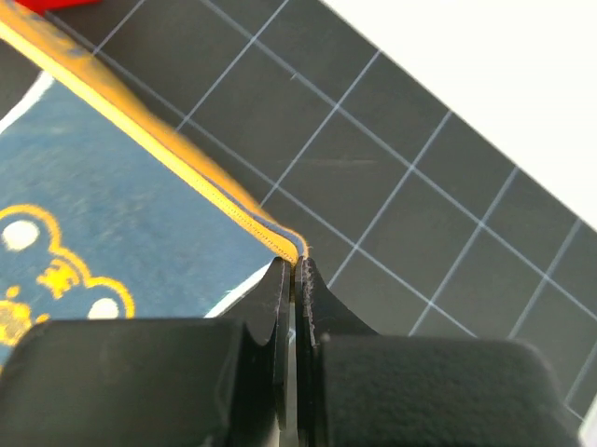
Q1. Depth to the point at (206, 45), please.
A1. 14.3 inches

Q2. What's the range from the camera to the point at (215, 67)?
A2. 14.3 inches

Q3. What's the camera's distance to the point at (438, 68)?
A3. 15.6 inches

Q4. The point at (206, 45) and the point at (434, 203): distance?
A4. 11.4 inches

Q5. What is the depth value of the point at (382, 55)?
A5. 15.7 inches

Q6. What distance is the point at (434, 203) from the camera at?
A6. 15.8 inches

Q7. Compute the depth of the point at (367, 227) in camera coordinates.
A7. 15.2 inches

Q8. is the point at (336, 33) closer than 10 inches to the camera
Write 1 for yes and 0 for no.
A8. 0

